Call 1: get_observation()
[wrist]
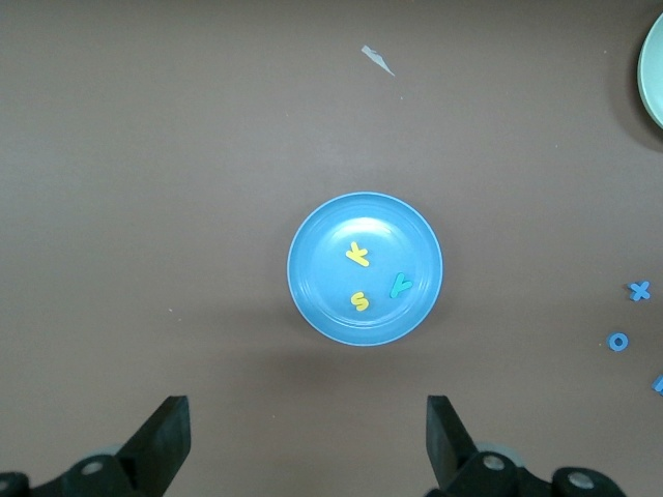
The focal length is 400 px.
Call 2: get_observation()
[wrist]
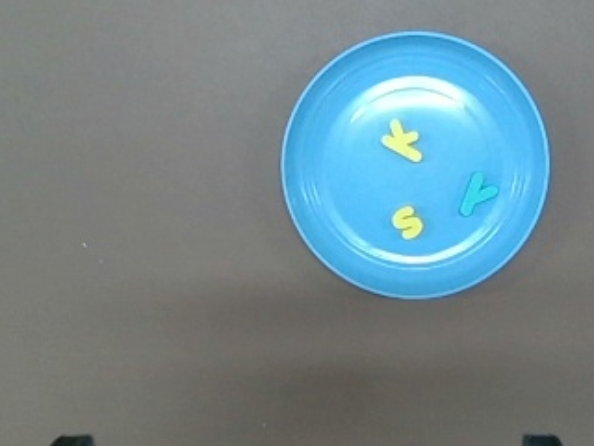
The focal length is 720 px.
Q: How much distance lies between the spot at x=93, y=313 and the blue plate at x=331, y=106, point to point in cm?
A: 25.2 centimeters
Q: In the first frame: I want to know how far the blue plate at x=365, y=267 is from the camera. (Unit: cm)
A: 53.0 centimeters
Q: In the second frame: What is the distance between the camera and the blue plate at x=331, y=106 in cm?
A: 54.0 centimeters
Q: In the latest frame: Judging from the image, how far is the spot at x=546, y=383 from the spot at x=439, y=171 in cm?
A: 18.9 centimeters
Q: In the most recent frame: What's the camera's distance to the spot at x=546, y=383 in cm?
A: 56.1 centimeters
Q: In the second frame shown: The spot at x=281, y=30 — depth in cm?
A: 54.7 centimeters
